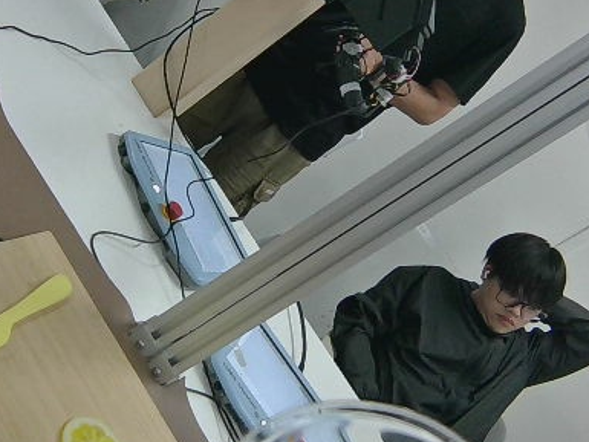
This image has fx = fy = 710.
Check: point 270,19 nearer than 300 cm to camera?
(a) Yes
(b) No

(a) Yes

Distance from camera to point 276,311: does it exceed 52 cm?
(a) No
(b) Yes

(b) Yes

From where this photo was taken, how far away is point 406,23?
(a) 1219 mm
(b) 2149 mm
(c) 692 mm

(a) 1219 mm

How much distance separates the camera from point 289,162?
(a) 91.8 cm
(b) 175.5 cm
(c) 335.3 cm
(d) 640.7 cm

(b) 175.5 cm

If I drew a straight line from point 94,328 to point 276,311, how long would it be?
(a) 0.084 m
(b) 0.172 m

(b) 0.172 m

